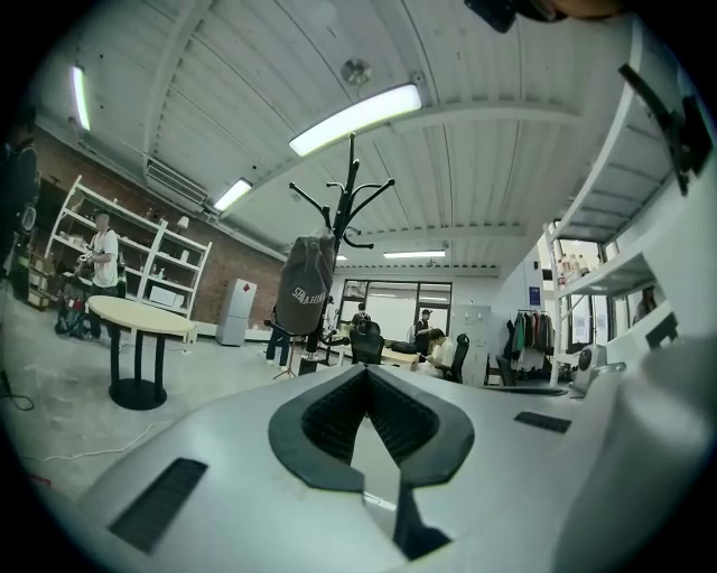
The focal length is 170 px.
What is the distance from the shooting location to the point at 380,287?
4.616 meters

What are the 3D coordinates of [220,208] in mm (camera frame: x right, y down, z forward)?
(-2441, -1345, 2273)

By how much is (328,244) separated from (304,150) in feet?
4.934

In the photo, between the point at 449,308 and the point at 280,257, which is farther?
the point at 280,257

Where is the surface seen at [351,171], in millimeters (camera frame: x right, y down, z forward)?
(-36, -425, 556)

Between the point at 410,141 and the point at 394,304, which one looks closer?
the point at 410,141

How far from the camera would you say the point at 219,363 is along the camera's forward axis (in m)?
2.072

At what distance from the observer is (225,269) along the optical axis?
3.276m

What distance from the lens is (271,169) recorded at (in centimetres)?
189.9

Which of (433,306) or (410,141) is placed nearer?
(410,141)

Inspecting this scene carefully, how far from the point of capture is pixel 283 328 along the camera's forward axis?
0.389 meters

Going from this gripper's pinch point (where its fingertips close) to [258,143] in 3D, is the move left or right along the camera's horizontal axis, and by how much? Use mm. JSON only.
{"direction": "left", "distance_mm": 1240}

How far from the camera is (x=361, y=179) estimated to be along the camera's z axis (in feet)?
6.448

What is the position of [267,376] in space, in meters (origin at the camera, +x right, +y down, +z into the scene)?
(-1.422, 1.382, 2.190)

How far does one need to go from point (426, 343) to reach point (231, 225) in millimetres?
4677

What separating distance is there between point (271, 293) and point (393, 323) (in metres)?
3.380

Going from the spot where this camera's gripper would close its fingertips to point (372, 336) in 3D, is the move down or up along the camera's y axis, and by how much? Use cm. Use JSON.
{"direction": "down", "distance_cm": 50.5}

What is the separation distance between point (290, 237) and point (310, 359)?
4.120 meters

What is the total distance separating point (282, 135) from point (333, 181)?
0.860 meters

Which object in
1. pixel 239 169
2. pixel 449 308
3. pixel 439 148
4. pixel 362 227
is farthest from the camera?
pixel 449 308

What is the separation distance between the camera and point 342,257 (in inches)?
154.37

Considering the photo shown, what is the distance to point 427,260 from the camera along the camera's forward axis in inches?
150.99

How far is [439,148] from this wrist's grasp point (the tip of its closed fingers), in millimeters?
2040

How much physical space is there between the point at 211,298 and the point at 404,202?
4.264 metres

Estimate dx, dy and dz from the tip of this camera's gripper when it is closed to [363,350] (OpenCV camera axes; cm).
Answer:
(2.2, 69.0, 174.1)

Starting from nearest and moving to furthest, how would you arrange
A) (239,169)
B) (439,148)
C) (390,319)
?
(439,148), (239,169), (390,319)

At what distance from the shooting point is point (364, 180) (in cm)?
197.5
